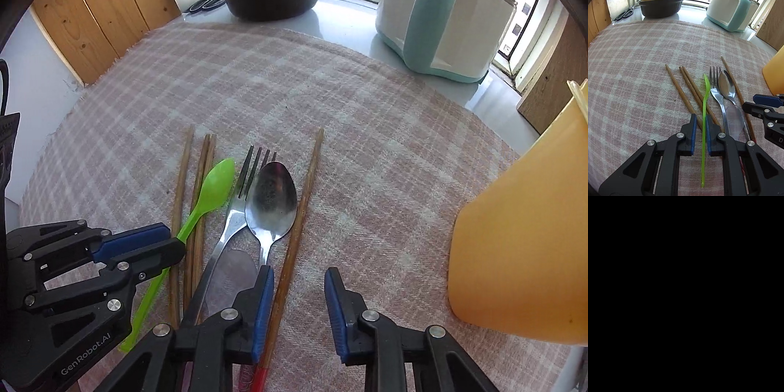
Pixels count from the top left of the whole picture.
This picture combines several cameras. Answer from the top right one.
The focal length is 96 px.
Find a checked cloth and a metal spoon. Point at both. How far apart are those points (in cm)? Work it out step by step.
Checked cloth: at (638, 64), depth ≈ 14.3 cm
Metal spoon: at (726, 86), depth ≈ 15.4 cm
Difference in the image plane ≈ 16.4 cm
Depth difference = 15.4 - 14.3 = 1.1 cm
Total distance = √(difference in the image plane² + depth difference²) = √(16.4² + 1.1²) = 16.4 cm
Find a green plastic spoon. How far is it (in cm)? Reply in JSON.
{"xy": [706, 94], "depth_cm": 14.5}
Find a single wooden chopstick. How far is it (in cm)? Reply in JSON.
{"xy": [680, 91], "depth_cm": 14.1}
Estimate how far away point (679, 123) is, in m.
0.13
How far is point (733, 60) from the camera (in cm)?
20.1
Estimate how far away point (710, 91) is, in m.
0.15
